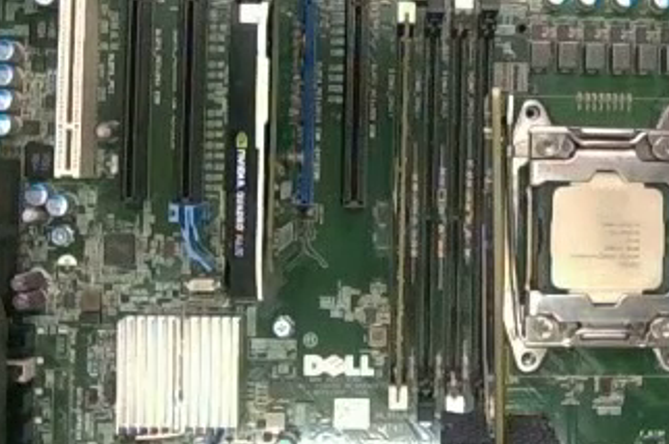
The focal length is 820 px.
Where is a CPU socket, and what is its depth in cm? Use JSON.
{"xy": [605, 274], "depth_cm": 31.0}
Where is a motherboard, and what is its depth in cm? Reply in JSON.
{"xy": [416, 156], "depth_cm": 31.2}
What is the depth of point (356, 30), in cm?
30.8
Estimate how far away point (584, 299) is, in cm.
31.0
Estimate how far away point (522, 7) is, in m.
0.318
